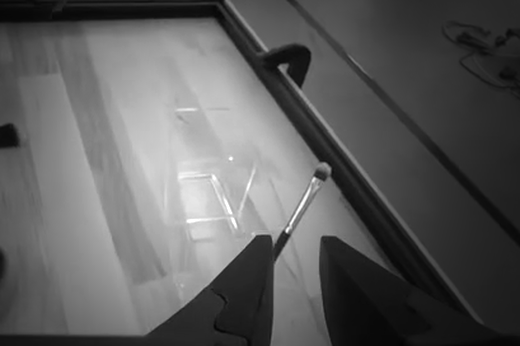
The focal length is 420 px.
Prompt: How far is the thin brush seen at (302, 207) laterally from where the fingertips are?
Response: Approximately 0.019 m to the right.

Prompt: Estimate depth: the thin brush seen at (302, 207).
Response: The thin brush seen at (302, 207) sits about 0.269 m away.

